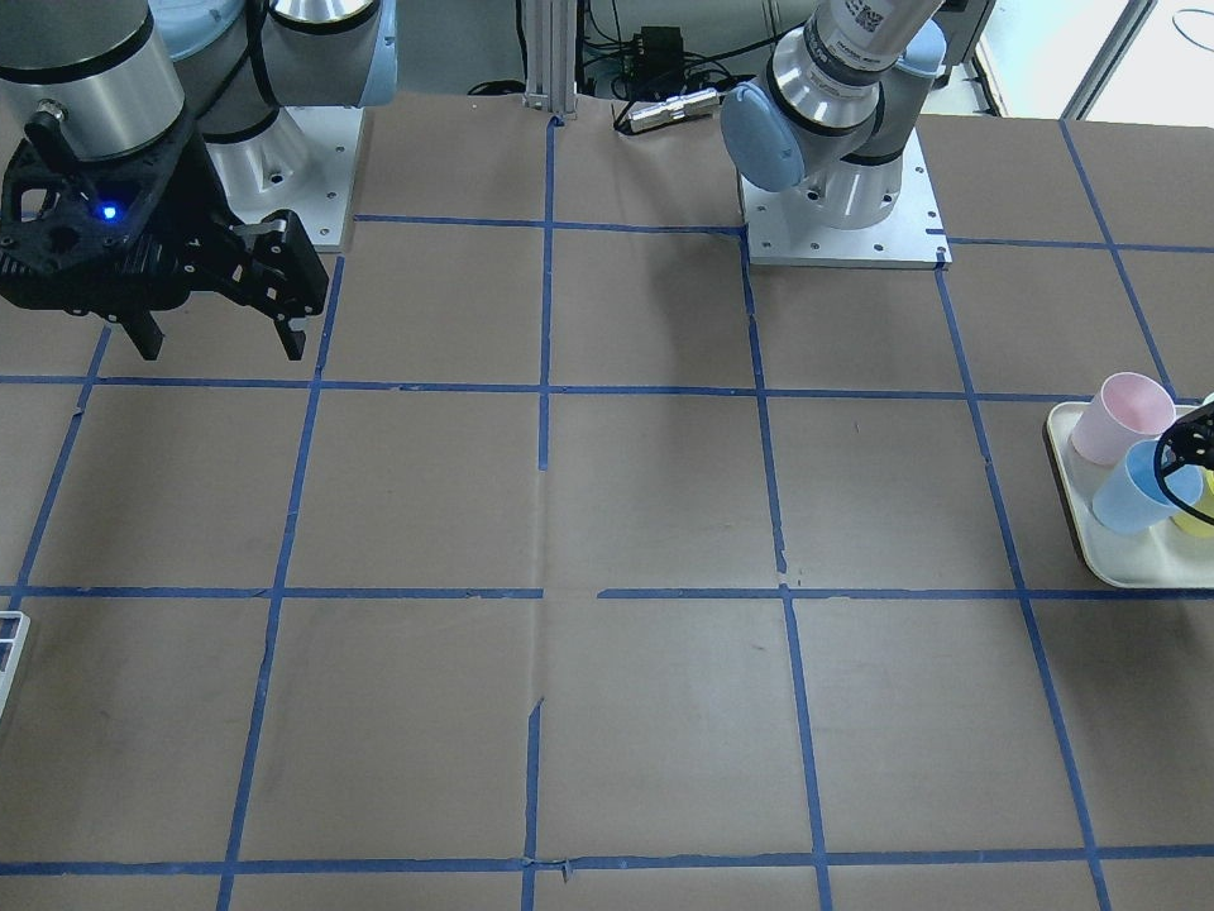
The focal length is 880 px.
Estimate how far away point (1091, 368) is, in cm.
101.9
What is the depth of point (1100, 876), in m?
0.75
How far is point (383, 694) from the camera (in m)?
0.80
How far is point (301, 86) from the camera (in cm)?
94.0
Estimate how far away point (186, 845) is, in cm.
72.5
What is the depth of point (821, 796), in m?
0.77
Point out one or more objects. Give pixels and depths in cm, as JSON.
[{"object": "aluminium frame post", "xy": [551, 46], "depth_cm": 110.9}]
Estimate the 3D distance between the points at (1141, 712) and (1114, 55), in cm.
153.8
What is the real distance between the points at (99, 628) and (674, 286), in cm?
69.9
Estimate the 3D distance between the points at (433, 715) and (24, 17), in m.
0.60
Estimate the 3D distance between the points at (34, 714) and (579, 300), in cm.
67.6
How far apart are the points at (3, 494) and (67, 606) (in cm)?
14.5
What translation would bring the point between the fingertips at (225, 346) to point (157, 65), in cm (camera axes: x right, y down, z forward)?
4.2, -10.6, -16.8
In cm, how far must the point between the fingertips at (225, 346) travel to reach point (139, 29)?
22.0
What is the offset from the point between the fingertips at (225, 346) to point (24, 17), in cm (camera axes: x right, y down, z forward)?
1.5, -10.3, -21.7
